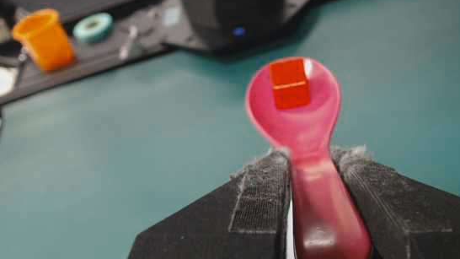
the orange cup @ (40, 31) aperture needed (metres):
0.05
the orange cup @ (40, 31) z distance from camera (metres):
0.68
approx. length of the orange cup @ (40, 31) (metres):
0.08
